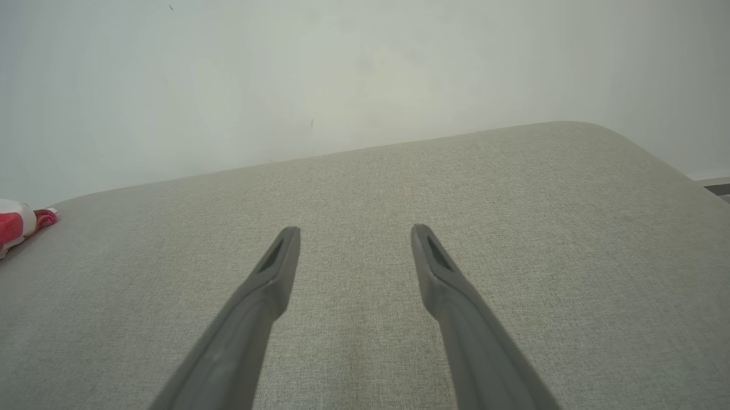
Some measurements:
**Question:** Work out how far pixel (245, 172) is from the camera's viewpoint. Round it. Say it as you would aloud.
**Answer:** Forty-five centimetres.

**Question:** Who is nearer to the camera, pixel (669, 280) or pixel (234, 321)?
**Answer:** Pixel (234, 321).

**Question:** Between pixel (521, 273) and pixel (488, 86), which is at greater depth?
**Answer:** Pixel (488, 86).

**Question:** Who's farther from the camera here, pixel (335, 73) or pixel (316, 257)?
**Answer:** Pixel (335, 73).

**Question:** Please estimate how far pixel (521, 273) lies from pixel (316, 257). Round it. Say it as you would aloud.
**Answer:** Eighteen centimetres.

